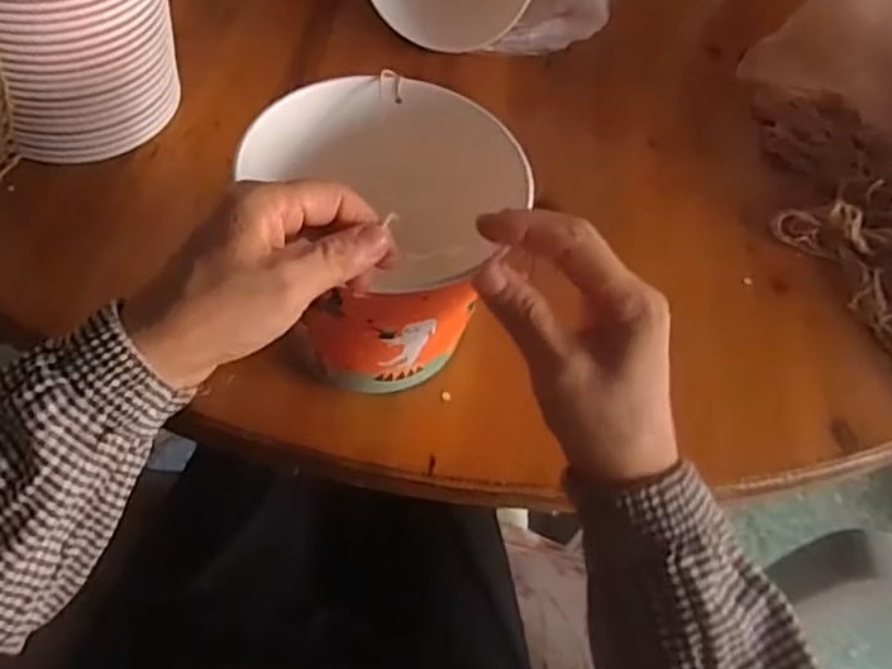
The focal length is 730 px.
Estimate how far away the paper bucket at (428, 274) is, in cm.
45.2
